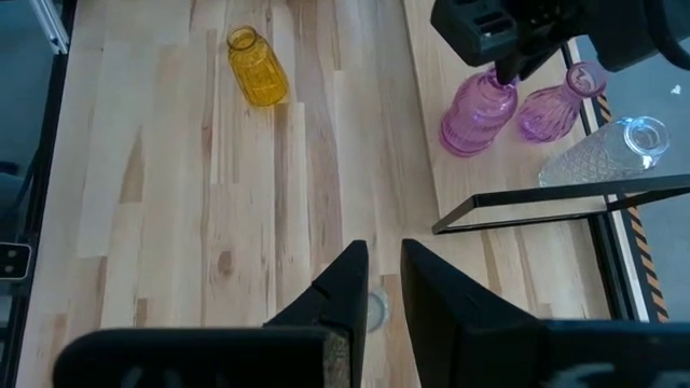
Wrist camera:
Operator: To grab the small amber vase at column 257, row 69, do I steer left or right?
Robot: left
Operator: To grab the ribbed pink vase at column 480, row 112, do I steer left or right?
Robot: right
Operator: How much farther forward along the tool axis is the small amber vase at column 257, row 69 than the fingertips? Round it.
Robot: ~36 centimeters
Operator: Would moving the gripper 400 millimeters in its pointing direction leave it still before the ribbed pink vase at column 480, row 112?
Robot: no
